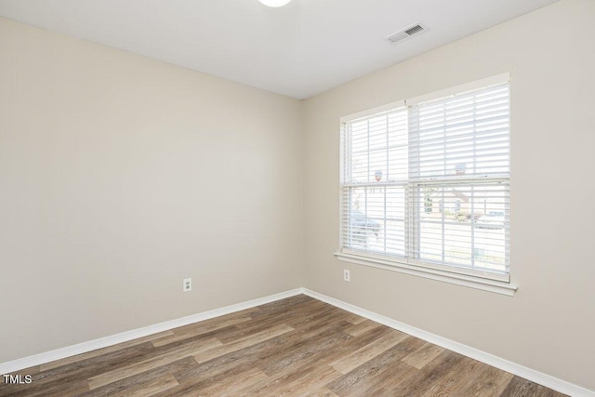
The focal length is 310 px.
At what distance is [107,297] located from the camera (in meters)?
2.61

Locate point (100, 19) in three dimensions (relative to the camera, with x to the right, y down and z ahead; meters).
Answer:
(-1.42, -1.29, 2.23)

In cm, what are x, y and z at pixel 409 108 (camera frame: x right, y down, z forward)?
(105, -84, 288)

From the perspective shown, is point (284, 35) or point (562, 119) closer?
point (562, 119)

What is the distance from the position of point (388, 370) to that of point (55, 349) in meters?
2.53

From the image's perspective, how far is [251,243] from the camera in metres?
3.57

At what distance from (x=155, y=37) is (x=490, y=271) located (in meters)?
3.21

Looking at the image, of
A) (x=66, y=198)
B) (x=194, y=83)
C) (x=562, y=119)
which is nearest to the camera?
(x=562, y=119)

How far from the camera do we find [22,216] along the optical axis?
2.28m

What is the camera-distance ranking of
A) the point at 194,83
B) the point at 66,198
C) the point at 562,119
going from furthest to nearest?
the point at 194,83
the point at 66,198
the point at 562,119

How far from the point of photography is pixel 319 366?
2301 millimetres

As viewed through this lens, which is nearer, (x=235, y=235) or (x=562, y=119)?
(x=562, y=119)

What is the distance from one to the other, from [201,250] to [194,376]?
125 centimetres

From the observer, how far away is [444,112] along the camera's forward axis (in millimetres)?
2641

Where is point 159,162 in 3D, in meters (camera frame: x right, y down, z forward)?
(-1.30, -0.34, 2.90)

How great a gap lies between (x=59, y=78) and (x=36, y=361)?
2.16 metres

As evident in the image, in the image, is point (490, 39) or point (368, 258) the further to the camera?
point (368, 258)

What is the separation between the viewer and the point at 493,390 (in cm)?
201

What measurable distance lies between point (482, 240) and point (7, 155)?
3.59 m

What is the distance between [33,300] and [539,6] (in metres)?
4.17

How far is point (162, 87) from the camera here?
9.58 ft

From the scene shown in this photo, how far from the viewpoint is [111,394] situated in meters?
1.97

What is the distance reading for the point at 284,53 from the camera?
2.75 meters
